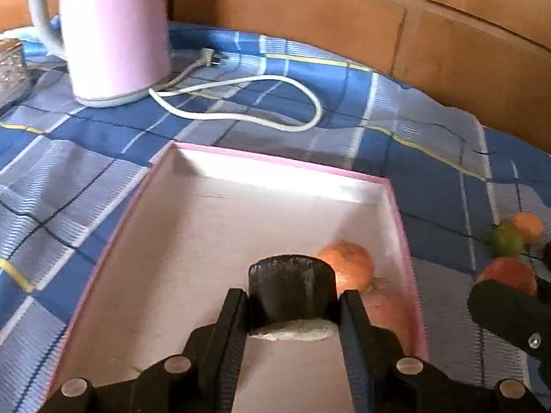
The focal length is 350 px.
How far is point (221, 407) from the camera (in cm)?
7.1
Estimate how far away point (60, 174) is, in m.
0.272
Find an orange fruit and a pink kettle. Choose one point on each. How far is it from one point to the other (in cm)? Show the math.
Orange fruit: pixel (352, 263), depth ≈ 20.5 cm
Pink kettle: pixel (113, 41), depth ≈ 33.4 cm
Offset in the image plane ≈ 33.3 cm
Depth offset = 33.4 - 20.5 = 12.9 cm
Total distance = √(offset in the image plane² + depth offset²) = √(33.3² + 12.9²) = 35.7 cm
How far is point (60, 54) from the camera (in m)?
0.355
